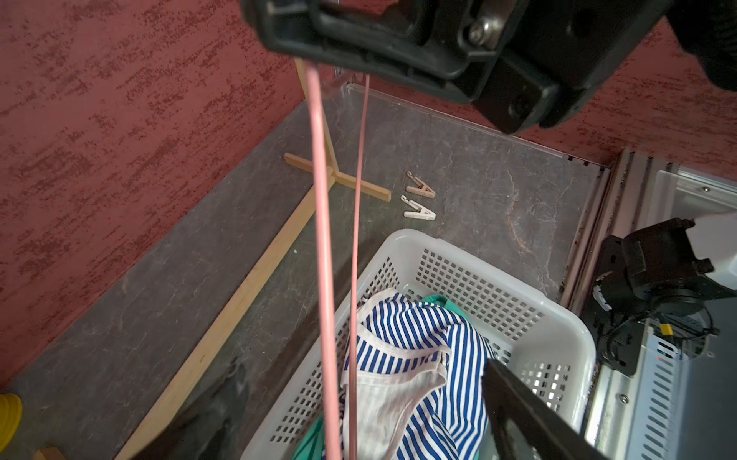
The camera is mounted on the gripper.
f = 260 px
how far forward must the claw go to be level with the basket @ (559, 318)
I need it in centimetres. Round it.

16 cm

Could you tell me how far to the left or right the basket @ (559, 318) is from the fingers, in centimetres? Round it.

right 23 cm

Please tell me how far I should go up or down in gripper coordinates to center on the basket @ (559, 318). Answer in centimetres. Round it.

down 14 cm

